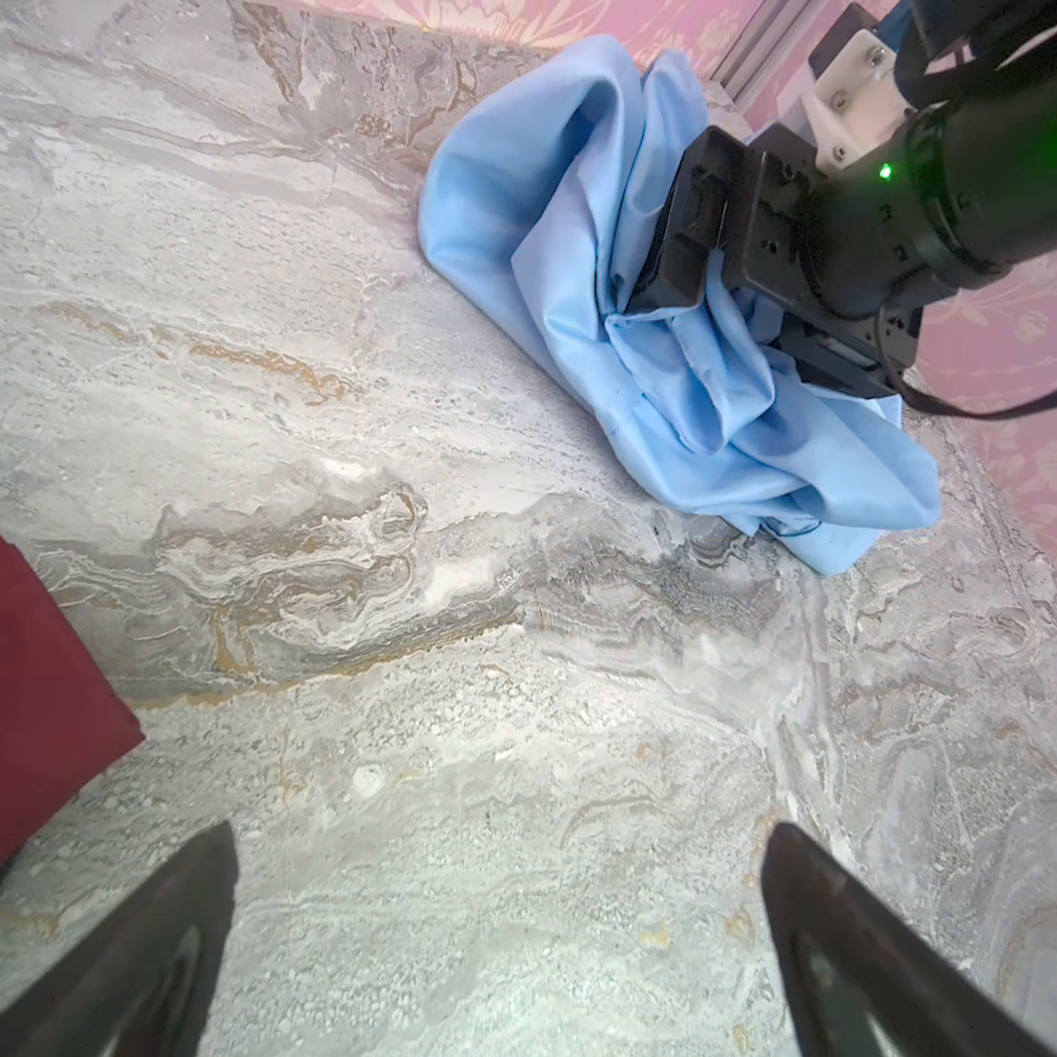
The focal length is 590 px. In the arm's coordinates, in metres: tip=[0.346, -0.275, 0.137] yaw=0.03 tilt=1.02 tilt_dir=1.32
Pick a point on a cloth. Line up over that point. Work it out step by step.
Cloth: pixel (737, 442)
Where the gripper would land: (333, 864)
Offset right in the image ~ 0.176 m
Offset up in the image ~ 0.180 m
Image right, in the arm's axes = (cos(yaw), sin(yaw)) = (cos(0.03), sin(0.03)) = (1.000, 0.030)
Image up, in the arm's axes = (-sin(yaw), cos(yaw)) = (-0.030, 1.000)
Move = offset right * image right + offset up * image up = 0.176 * (1.000, 0.030) + 0.180 * (-0.030, 1.000) = (0.171, 0.185) m
New position = tip + move = (0.346, -0.275) + (0.171, 0.185) = (0.517, -0.090) m
Length of the move = sqrt(0.171**2 + 0.185**2) = 0.252 m
Lined up to begin with (within 0.02 m)? 0.252 >= 0.02, so no
